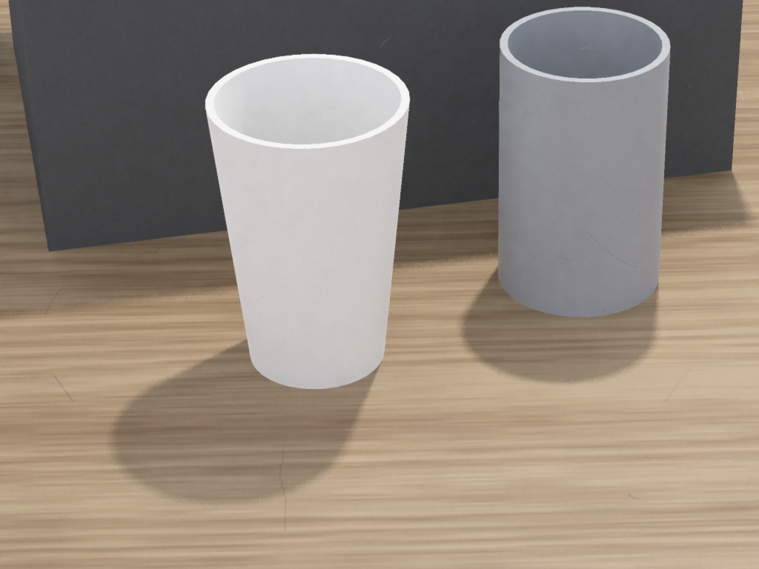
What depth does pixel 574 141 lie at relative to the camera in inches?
36.17

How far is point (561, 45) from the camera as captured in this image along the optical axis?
0.97m

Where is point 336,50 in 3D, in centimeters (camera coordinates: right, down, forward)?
(-1.8, -9.6, 99.0)

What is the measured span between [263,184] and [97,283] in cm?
14.7

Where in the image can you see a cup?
(311,210)

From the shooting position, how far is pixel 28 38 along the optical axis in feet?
3.15

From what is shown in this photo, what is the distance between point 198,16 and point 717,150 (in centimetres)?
24.1

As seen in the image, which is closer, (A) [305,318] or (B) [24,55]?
(A) [305,318]

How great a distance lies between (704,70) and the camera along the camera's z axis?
3.380 ft

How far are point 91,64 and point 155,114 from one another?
3.5 centimetres

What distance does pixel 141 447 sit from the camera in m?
0.89

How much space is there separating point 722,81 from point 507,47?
0.467 ft

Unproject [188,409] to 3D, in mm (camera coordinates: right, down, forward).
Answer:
(-72, 47, 911)

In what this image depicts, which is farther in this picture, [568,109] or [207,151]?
[207,151]

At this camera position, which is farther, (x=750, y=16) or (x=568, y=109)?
(x=750, y=16)

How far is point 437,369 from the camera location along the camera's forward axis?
93.0 centimetres

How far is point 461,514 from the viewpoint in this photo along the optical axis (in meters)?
0.85

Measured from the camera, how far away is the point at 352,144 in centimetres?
85.6
